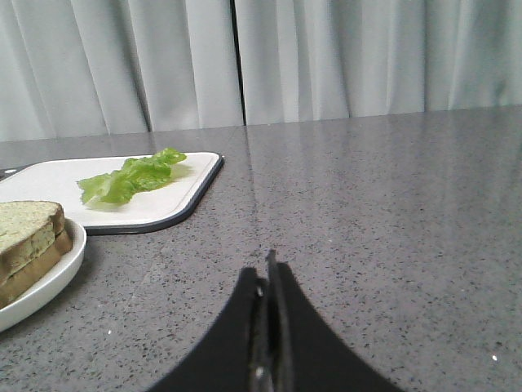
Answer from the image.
Input: If you push the lettuce toward the centre of the photo, on which side of it are you, right or left?
Output: left
Input: If this photo were rotated a quarter turn anticlockwise, which part would the lettuce end up in, top or bottom?
Output: bottom
